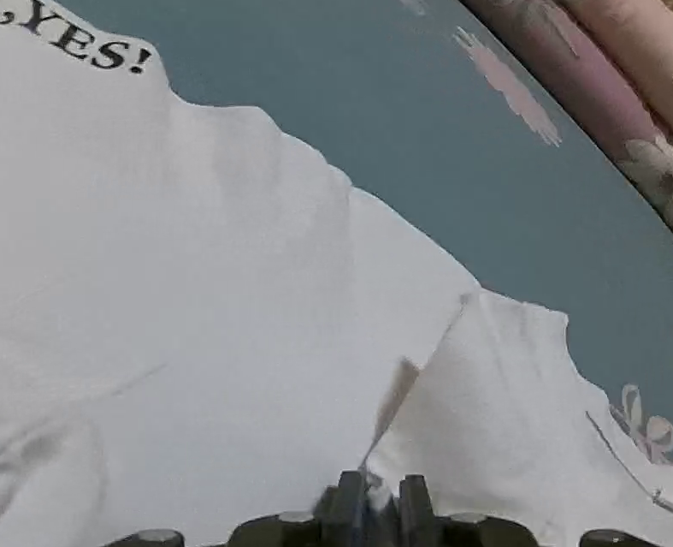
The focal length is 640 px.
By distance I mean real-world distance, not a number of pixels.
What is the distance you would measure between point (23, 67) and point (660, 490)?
0.311m

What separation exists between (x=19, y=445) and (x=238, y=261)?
3.36 inches

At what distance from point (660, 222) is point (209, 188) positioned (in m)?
0.753

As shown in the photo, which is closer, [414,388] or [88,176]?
[88,176]

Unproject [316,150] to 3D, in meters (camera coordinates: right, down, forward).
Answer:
(-0.008, -0.049, 0.250)

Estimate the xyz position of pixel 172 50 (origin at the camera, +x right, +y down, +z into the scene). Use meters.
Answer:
(-0.063, -0.086, 0.229)

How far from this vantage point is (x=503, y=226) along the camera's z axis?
1.094 ft

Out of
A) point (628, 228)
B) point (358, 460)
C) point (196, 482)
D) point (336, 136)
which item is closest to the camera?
point (196, 482)

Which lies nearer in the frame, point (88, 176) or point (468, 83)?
point (88, 176)

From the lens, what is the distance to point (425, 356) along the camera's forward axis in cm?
20.1

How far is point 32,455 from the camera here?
0.333 ft

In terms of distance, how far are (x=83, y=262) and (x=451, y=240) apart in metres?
0.179

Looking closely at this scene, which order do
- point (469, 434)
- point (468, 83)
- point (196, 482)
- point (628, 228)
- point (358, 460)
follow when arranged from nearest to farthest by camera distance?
1. point (196, 482)
2. point (358, 460)
3. point (469, 434)
4. point (468, 83)
5. point (628, 228)

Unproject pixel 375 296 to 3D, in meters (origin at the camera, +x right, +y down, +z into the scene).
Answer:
(0.013, 0.007, 0.207)

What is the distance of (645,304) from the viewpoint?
443 millimetres

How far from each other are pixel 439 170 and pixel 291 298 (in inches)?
6.55

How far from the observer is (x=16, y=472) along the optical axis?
0.098 meters

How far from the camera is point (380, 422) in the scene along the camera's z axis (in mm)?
168

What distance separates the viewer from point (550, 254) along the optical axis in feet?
1.167

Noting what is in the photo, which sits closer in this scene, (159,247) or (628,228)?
(159,247)

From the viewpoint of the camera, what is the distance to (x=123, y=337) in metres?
0.133

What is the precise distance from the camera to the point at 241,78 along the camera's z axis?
249 mm
